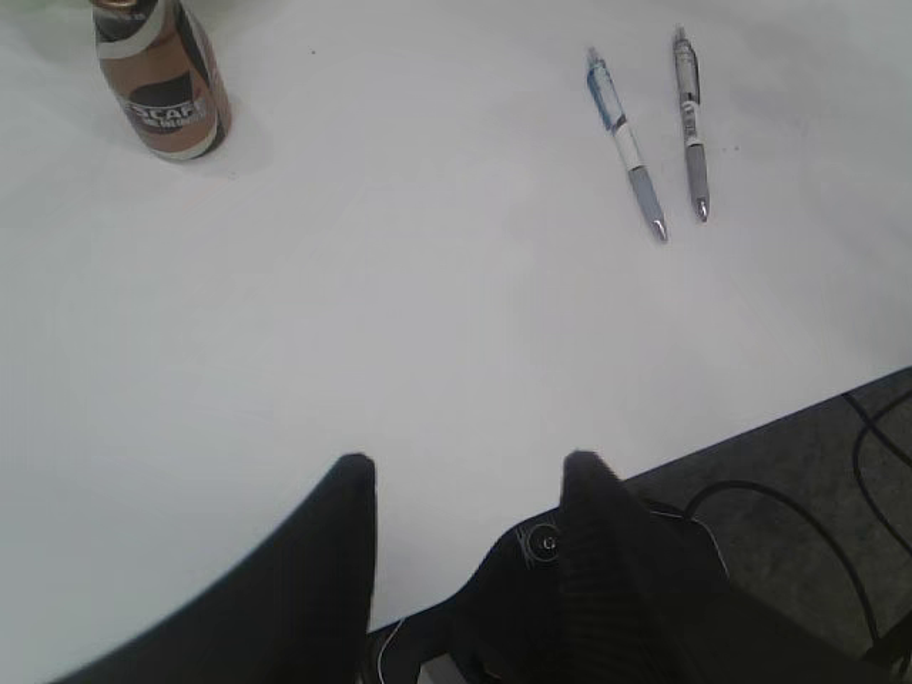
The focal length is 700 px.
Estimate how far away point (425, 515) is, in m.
0.405
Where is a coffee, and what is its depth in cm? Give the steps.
Location: (161, 84)
Edge pixels: (111, 89), (214, 57)
Size in pixels = sqrt((214 - 111)**2 + (89 - 57)**2) = 108 px
True size ~ 5.4 cm
Depth = focal length * true size / size in pixels = 700 * 5.4 / 108 = 35.0 cm
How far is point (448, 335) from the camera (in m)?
0.432
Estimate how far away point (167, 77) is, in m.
0.353
